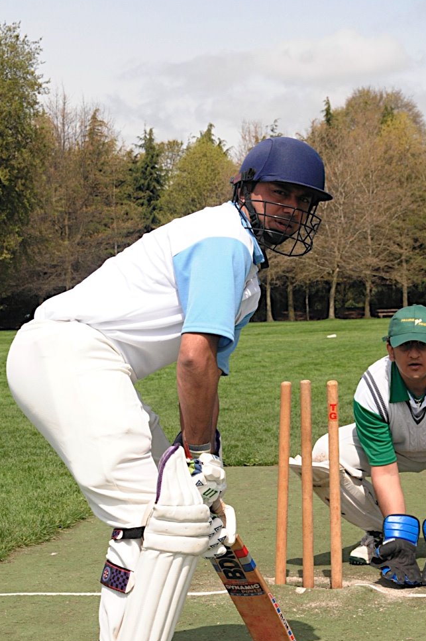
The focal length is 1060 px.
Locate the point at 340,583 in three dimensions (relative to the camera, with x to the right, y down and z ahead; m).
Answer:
(0.60, 1.24, 4.99)

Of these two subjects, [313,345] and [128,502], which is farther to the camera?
[313,345]

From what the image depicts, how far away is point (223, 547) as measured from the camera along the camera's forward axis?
11.6 feet

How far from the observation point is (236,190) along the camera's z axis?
361 centimetres

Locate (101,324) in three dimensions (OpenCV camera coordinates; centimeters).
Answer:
(-36, 1, 341)

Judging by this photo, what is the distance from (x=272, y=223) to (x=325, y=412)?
38.8 feet

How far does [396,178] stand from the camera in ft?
161

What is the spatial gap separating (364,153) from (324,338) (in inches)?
884

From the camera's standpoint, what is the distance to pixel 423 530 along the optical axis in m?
5.49

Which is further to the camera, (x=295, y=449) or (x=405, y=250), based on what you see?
(x=405, y=250)

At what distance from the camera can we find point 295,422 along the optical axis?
1255 centimetres

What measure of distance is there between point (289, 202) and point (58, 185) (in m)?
47.6

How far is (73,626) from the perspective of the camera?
4.63 meters

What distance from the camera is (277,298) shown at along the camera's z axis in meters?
56.1

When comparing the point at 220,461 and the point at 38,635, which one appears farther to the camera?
the point at 38,635

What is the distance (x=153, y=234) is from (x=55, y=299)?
0.39m

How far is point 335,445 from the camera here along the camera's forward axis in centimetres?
515

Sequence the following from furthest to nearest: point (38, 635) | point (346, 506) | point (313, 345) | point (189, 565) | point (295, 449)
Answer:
point (313, 345)
point (295, 449)
point (346, 506)
point (38, 635)
point (189, 565)

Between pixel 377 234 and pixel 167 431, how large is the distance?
3679 centimetres

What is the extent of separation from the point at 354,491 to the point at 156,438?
6.79 ft

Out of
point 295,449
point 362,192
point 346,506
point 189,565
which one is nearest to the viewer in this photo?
point 189,565

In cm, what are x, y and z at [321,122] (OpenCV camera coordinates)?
(568, -1033, 5559)

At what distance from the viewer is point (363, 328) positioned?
33105 mm
